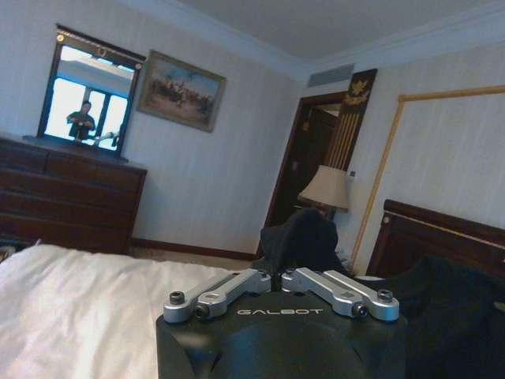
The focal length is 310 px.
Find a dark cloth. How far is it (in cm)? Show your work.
Location: (83, 130)
Endpoints: (80, 112), (80, 139)
Apparent span = 139 - 112 = 27 px
Physical span ≈ 24.5 cm
Depth = focal length × physical span / apparent span = 310 × 24.5 / 27 = 281.3 cm
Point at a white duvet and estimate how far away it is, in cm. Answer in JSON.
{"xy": [80, 311], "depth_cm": 91.3}
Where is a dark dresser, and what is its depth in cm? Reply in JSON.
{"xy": [69, 195], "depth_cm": 253.0}
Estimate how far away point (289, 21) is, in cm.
277.6
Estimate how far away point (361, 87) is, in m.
2.787
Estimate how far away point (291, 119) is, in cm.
377.4
